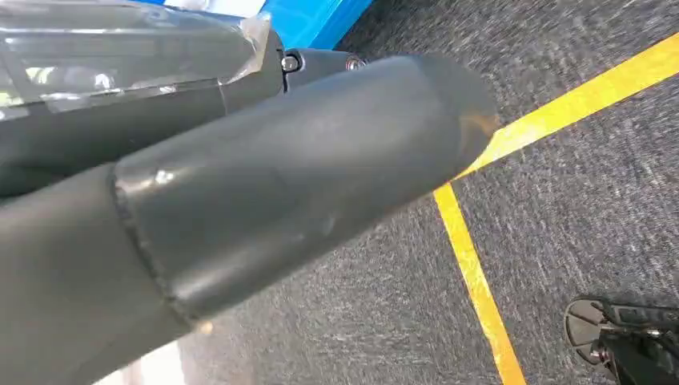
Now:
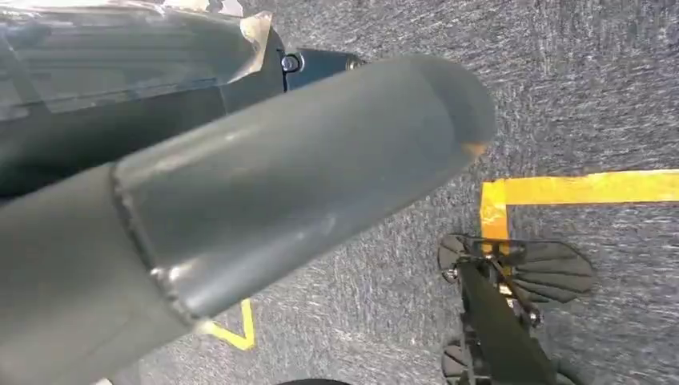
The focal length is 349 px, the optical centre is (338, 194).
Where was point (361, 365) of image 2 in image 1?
out of view
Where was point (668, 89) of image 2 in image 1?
out of view
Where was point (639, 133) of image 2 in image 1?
out of view
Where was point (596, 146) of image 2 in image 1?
out of view
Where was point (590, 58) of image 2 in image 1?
out of view
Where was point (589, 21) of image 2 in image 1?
out of view
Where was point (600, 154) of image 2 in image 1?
out of view
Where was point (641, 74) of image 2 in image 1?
out of view
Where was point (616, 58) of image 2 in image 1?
out of view
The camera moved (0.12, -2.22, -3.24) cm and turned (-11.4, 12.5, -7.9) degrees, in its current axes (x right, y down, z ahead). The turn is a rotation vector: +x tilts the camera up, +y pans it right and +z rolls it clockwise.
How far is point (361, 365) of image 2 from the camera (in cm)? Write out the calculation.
Match in image 1: out of view, so can't triangulate
Depth ≈ 60.8 cm
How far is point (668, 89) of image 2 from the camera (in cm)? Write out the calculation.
Match in image 1: out of view, so can't triangulate
Depth ≈ 29.8 cm
